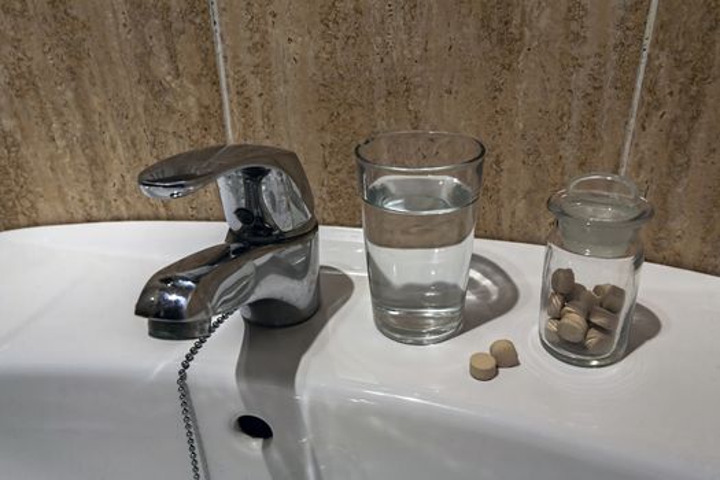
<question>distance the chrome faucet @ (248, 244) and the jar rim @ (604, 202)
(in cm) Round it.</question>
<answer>~21 cm</answer>
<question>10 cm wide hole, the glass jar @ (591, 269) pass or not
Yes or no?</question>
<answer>Yes.</answer>
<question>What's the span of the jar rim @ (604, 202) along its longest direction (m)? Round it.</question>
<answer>Around 0.06 m, longest side.</answer>
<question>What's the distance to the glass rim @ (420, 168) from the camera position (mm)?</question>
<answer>Roughly 609 mm.</answer>
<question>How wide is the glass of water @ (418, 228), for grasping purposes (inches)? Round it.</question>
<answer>That'd be about 3 in.</answer>
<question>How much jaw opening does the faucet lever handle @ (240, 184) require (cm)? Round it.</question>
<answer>It measures about 5 cm.</answer>
